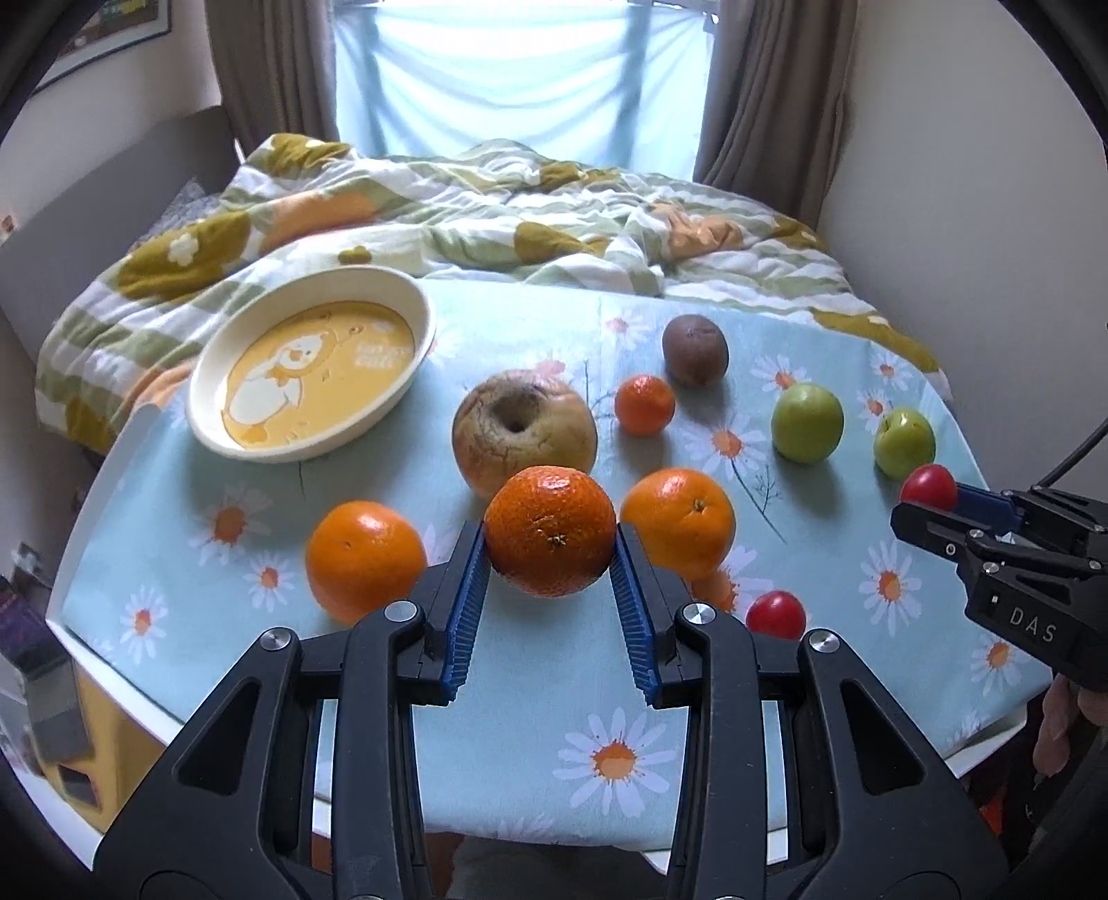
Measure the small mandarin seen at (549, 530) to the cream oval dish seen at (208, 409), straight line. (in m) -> 0.286 m
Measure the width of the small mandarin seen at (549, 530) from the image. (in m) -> 0.033 m
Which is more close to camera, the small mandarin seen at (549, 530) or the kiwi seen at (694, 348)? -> The small mandarin
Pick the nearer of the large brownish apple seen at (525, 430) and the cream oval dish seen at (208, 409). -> The large brownish apple
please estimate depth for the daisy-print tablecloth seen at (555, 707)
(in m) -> 0.165 m
